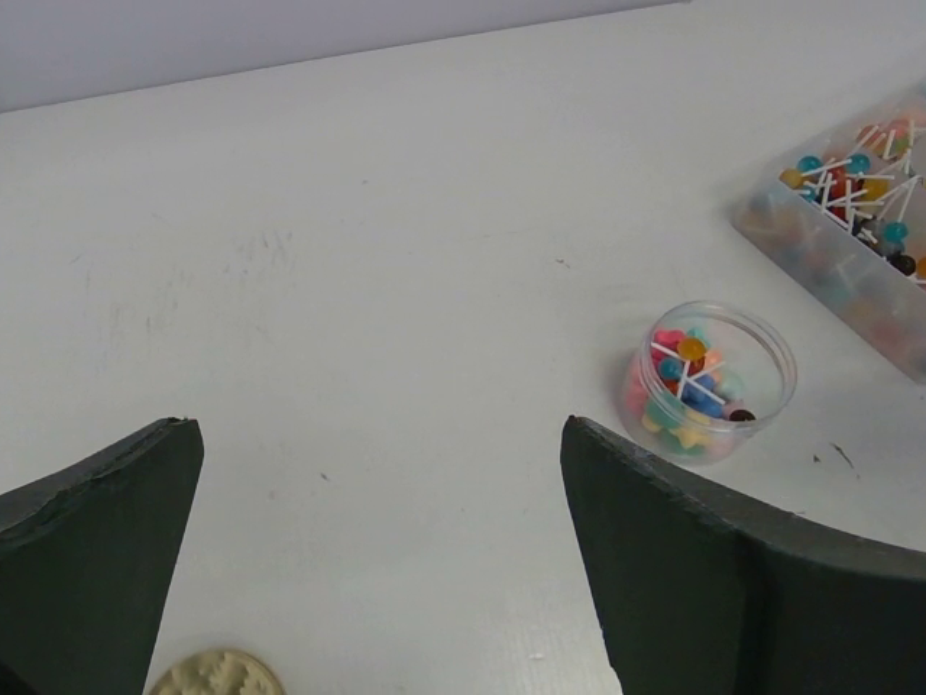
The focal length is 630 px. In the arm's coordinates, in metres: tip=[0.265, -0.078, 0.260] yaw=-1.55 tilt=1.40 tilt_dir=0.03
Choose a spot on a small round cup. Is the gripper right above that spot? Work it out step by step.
Small round cup: at (692, 419)
Spot straight below the gripper: (409, 600)
Offset right in the picture ≈ 0.160 m
Offset up in the picture ≈ 0.085 m
Picture right, in the arm's axes = (cos(yaw), sin(yaw)) = (cos(-1.55), sin(-1.55)) = (0.021, -1.000)
Picture up, in the arm's axes = (-sin(yaw), cos(yaw)) = (1.000, 0.021)
Move = offset right · picture right + offset up · picture up = 0.160 · (0.021, -1.000) + 0.085 · (1.000, 0.021) = (0.088, -0.158) m
Target = tip + move = (0.265, -0.078) + (0.088, -0.158) = (0.353, -0.236) m
Distance to move = √(0.088² + (-0.158)²) = 0.181 m
Lined up (within 0.02 m)? 0.181 ≥ 0.02, so no
